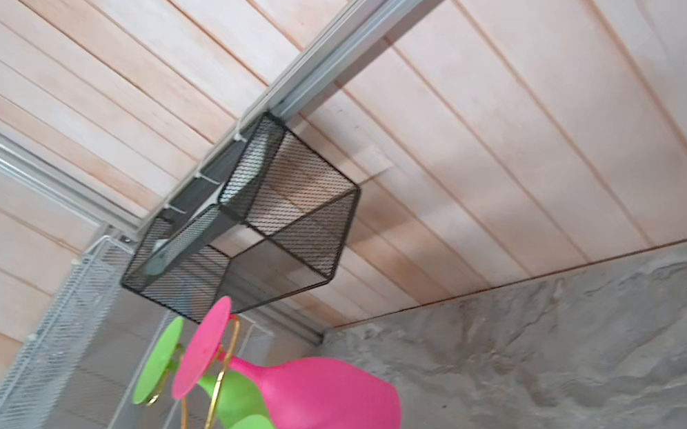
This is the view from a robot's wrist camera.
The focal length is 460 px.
### Going by depth from the camera, is point [138, 36] the nearer one relative to point [145, 178]?
yes

### Going by depth from the camera, is point [479, 376] the nearer one relative to point [590, 166]?
no

### What's the depth of point [239, 75] in this frame?
around 19.8 in

### Less than 44 in between the lens and point [209, 58]?
yes

### Looking at this photo, what's the depth of point [175, 261]?
around 21.5 in

### Length of the straight line joining point [138, 36] and point [239, 75]?
around 4.5 in

